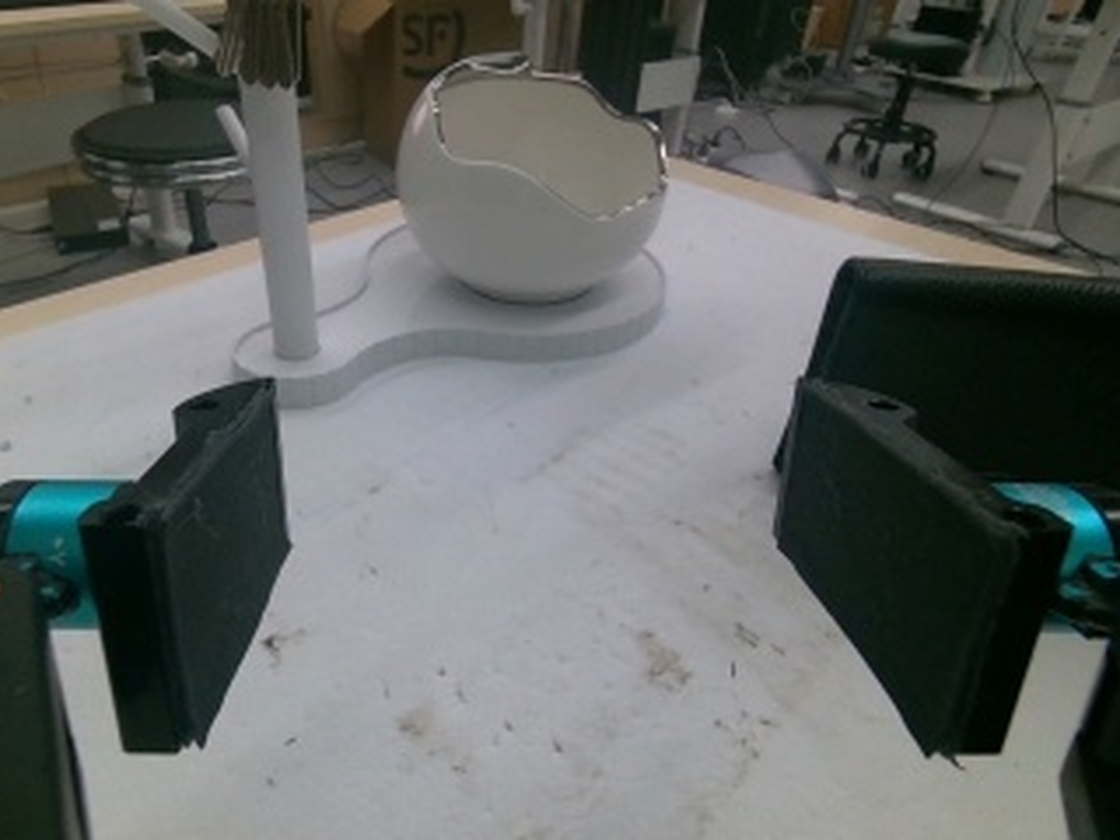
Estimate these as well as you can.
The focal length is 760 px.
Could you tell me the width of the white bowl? 0.12 m
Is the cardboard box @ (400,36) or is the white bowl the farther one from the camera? the cardboard box
